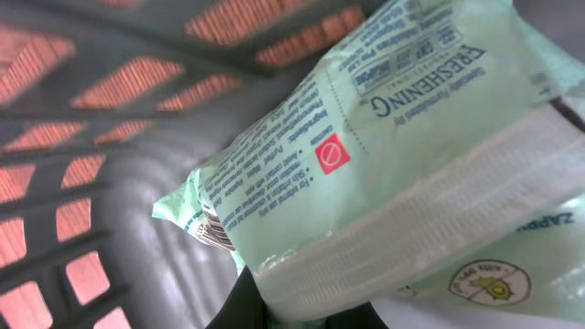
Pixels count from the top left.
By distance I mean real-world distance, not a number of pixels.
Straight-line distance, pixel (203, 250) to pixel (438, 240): 10.7 centimetres.
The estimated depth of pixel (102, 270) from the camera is 13.8 centimetres.
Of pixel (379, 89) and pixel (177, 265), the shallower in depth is pixel (379, 89).
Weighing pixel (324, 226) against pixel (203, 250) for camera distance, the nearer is pixel (324, 226).
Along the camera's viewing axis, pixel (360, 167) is 6.9 centimetres out.
